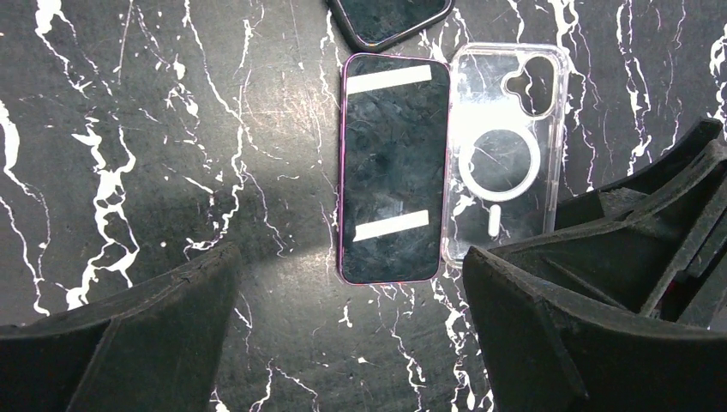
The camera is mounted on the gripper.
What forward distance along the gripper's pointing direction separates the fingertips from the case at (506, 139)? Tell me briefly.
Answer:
12.6 cm in the pointing direction.
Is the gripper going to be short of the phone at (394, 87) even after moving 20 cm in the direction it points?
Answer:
no
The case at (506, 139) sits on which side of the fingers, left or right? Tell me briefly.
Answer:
Right, judging by the image.
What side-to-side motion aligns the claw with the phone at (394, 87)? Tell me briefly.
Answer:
2.6 cm to the right, roughly.
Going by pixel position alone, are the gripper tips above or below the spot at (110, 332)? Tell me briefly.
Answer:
The gripper tips appear above the spot at (110, 332) in the image.
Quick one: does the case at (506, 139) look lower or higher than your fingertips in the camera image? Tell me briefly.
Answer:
In the camera image, the case at (506, 139) appears higher than the fingertips.
